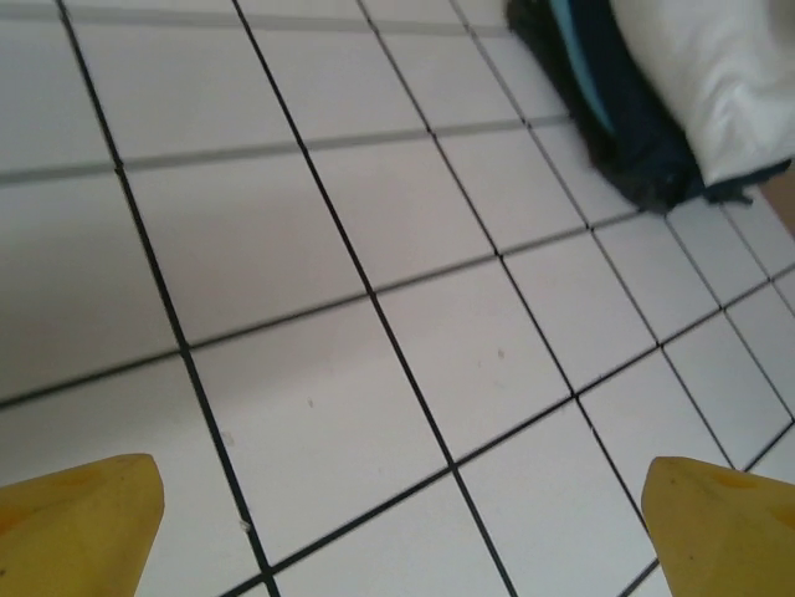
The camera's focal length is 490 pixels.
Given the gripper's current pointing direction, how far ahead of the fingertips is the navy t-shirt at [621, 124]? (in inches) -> Approx. 13 in
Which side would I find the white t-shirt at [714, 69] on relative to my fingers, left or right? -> Right
